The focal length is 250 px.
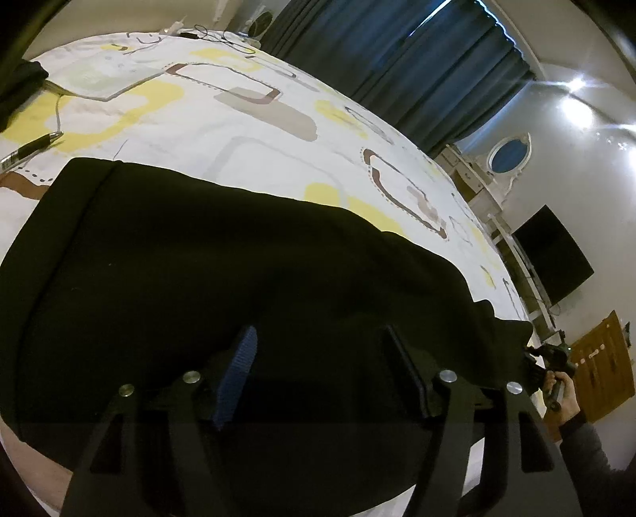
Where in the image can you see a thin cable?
(60, 107)

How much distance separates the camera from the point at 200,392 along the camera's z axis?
67 mm

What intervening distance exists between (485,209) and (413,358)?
2772mm

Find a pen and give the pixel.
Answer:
(32, 149)

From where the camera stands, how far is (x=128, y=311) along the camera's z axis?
0.289ft

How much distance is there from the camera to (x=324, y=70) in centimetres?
216.9

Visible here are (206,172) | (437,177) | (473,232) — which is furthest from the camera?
(437,177)

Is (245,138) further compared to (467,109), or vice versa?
(467,109)

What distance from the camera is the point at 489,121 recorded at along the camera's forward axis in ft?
7.949

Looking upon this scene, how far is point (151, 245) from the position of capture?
0.112 meters

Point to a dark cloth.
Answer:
(20, 88)

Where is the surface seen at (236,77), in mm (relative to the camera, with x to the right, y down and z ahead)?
(-199, -442, 417)

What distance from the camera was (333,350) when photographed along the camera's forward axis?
0.469 ft

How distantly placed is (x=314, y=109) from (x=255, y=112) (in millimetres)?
274

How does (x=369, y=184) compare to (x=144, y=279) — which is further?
(x=369, y=184)

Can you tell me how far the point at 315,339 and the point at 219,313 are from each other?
0.194ft

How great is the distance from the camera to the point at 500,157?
2.311 meters

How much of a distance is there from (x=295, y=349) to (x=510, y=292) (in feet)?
3.282

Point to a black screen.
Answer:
(553, 255)

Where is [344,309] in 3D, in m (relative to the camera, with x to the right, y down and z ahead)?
(0.016, 0.030, 0.167)

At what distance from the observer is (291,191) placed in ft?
0.833
